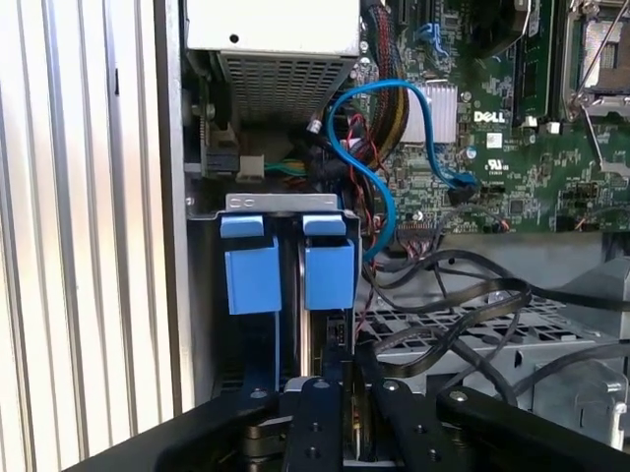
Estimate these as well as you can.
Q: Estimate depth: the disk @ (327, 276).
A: about 159 millimetres
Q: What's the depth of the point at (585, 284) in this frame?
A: about 273 millimetres
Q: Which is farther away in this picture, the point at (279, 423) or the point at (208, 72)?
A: the point at (208, 72)
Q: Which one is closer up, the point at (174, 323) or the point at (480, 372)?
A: the point at (174, 323)
